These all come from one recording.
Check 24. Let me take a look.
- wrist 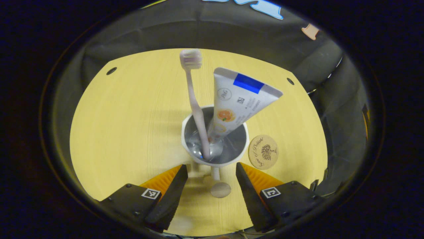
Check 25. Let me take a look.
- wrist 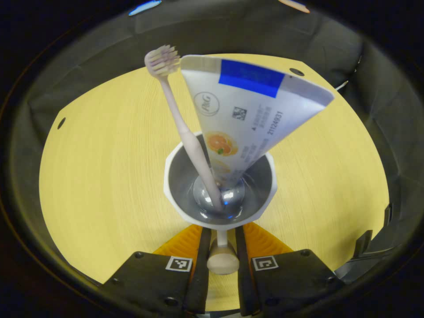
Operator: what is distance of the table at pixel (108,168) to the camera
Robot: Depth: 22.5 cm.
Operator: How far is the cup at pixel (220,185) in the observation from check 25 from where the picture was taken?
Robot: Depth: 12.7 cm.
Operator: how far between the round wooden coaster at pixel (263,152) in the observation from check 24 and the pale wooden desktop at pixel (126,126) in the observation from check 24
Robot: approx 36.6 cm
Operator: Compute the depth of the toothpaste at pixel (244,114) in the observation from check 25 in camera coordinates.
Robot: It's 5.0 cm away.
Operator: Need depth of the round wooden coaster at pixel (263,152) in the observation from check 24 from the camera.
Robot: Roughly 24.4 cm.
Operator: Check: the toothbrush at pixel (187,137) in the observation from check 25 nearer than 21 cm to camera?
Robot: yep
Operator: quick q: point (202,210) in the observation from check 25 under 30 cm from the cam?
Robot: yep
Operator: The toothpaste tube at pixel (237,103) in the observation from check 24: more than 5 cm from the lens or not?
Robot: yep
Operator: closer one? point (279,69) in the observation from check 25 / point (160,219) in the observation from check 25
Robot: That's point (160,219) in the observation from check 25.
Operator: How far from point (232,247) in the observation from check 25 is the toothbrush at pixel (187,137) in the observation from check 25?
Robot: About 10.7 cm, straight-line.
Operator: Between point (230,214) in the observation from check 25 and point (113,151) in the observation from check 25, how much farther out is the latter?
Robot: My estimate is 9.4 cm.
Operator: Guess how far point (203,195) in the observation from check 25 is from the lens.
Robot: It's roughly 15.3 cm from the lens.
